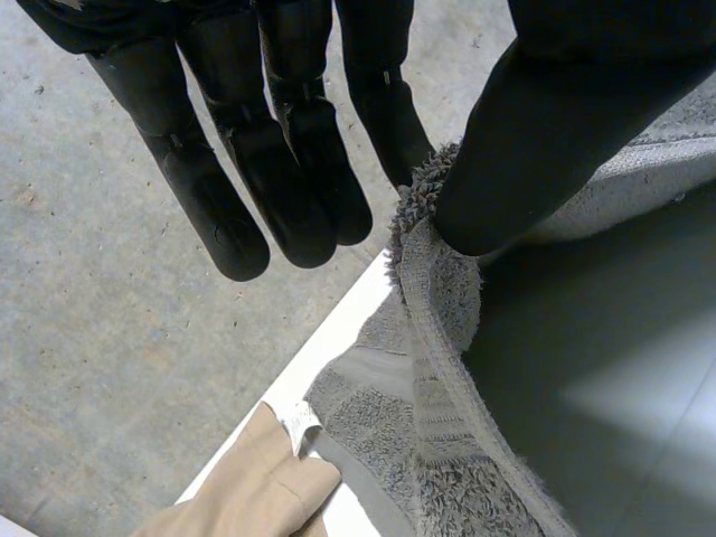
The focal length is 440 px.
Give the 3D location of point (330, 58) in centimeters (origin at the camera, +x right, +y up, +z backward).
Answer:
(-4.4, 33.3, -68.1)

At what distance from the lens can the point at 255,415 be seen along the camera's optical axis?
44.7 cm

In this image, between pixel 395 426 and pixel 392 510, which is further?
pixel 395 426

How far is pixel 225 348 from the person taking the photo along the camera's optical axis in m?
0.636

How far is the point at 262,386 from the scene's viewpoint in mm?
652

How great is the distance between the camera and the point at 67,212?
57.3 centimetres

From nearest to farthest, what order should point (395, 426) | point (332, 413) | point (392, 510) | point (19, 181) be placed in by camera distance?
1. point (392, 510)
2. point (395, 426)
3. point (332, 413)
4. point (19, 181)

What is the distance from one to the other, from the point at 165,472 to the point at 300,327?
27.6 cm

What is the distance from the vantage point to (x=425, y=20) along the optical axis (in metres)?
0.731

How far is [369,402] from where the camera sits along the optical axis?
0.352 metres

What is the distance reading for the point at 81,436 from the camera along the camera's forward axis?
0.580 meters

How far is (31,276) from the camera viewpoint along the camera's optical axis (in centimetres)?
56.1

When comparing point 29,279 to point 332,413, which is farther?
point 29,279

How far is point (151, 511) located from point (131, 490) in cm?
4.2

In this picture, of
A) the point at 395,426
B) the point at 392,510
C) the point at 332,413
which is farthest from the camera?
the point at 332,413

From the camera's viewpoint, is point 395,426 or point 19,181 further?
point 19,181

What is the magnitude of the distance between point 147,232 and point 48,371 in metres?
0.220

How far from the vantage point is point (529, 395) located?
22.9cm

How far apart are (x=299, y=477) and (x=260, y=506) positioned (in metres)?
0.037

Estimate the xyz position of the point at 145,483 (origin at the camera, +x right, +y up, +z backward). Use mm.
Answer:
(-296, -294, -604)

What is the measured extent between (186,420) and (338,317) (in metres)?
0.261

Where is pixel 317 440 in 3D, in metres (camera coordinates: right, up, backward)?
(-0.035, -0.140, -0.365)

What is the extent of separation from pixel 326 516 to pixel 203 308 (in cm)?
40.6
